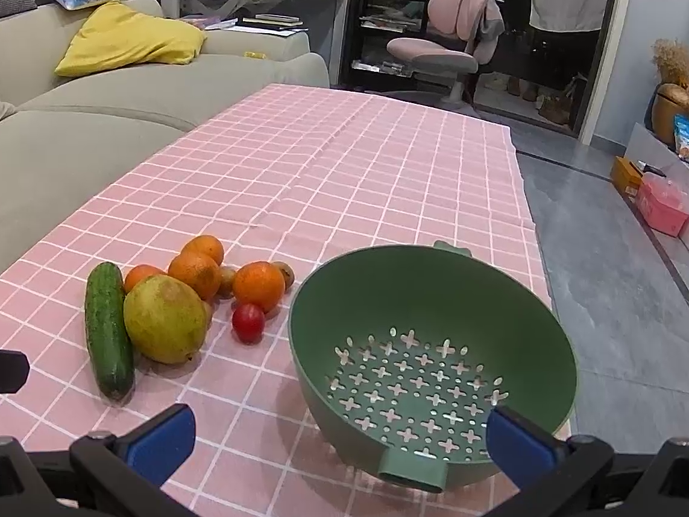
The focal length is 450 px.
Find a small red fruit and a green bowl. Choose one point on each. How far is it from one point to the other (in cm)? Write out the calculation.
Small red fruit: at (246, 318), depth ~ 35.5 cm
Green bowl: at (407, 341), depth ~ 37.7 cm
Difference in the image plane ~ 13.2 cm
Depth difference = 37.7 - 35.5 = 2.2 cm
Distance = sqrt(difference in the image plane**2 + depth difference**2) = sqrt(13.2**2 + 2.2**2) = 13.4 cm
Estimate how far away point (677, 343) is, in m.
1.055
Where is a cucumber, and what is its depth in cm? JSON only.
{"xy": [109, 346], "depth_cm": 29.6}
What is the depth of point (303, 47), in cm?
150.6
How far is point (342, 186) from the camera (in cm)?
59.8
